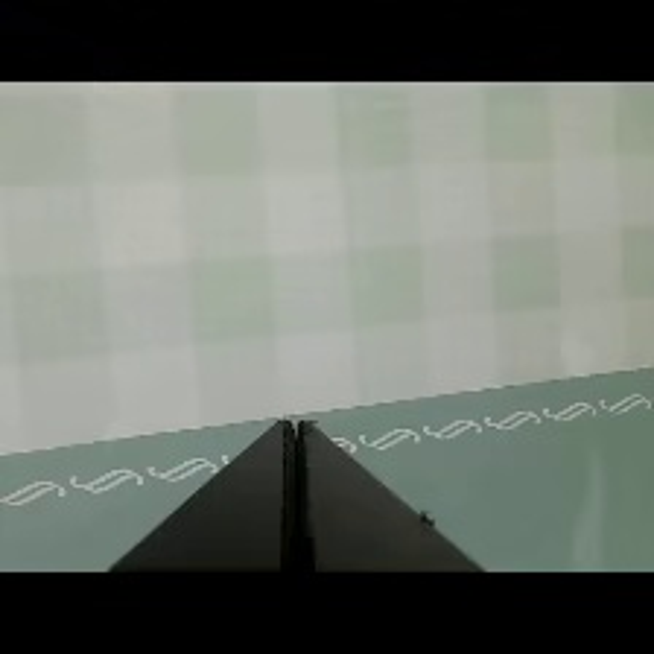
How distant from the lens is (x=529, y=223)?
0.379 meters

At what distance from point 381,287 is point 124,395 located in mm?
138

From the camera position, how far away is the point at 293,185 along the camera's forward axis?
1.134 feet

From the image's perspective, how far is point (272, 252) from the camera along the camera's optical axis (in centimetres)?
34.4

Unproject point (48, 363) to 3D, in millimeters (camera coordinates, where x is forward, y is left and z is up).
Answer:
(320, 117, -11)

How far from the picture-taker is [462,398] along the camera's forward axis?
372mm

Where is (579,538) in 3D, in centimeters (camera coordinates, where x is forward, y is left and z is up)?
(39.2, -15.4, -11.2)

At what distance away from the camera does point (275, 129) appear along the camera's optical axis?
0.343 meters

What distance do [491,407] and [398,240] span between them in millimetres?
103

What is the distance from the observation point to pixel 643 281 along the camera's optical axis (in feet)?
1.306

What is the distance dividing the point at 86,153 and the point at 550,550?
0.318 m

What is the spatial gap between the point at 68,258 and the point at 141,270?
33 millimetres

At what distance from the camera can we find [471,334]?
0.372 m

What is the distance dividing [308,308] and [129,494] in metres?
0.124

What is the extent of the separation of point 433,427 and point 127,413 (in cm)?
15.6

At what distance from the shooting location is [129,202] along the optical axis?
32.6 centimetres

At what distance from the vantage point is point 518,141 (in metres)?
0.375

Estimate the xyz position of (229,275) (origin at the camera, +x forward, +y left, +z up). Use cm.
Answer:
(33.9, 3.6, 3.0)
